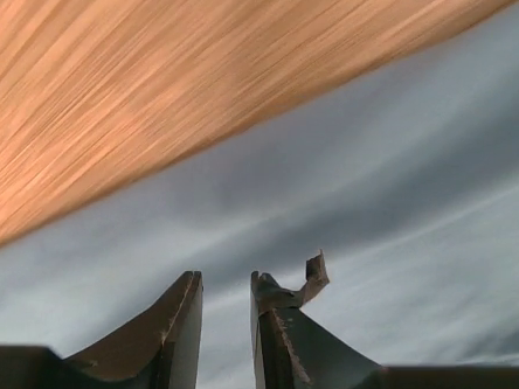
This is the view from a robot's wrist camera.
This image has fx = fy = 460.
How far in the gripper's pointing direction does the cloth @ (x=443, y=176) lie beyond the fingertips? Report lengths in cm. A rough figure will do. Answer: 3 centimeters
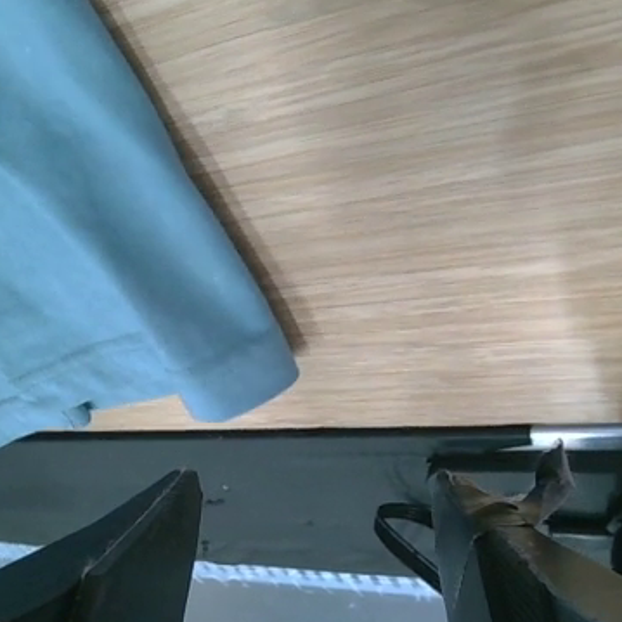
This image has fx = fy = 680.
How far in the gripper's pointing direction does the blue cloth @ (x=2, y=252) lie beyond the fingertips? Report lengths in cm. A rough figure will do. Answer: 11 centimeters
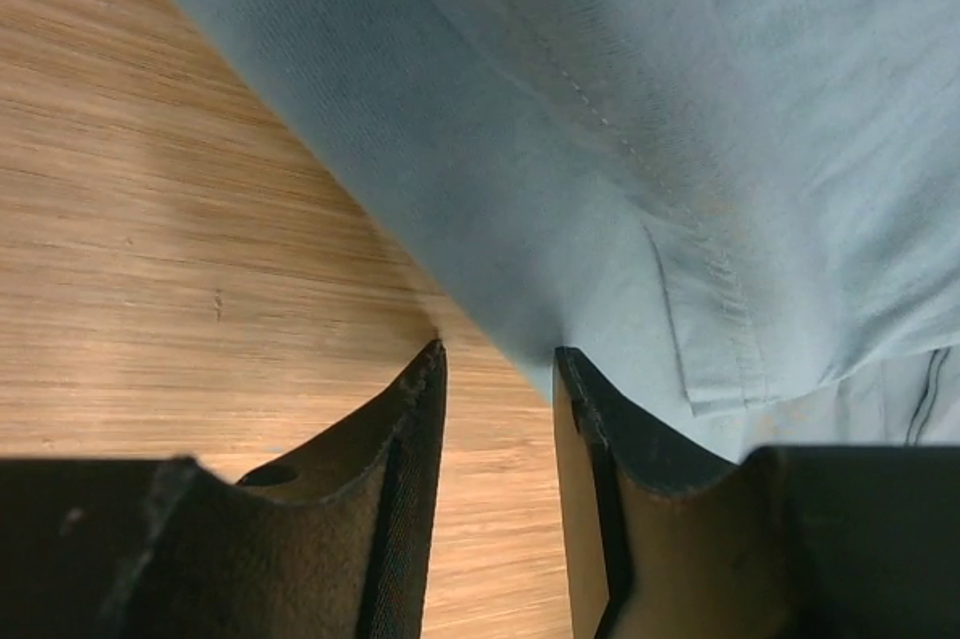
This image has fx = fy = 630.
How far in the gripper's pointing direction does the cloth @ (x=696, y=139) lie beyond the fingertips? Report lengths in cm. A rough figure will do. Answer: 2 centimeters
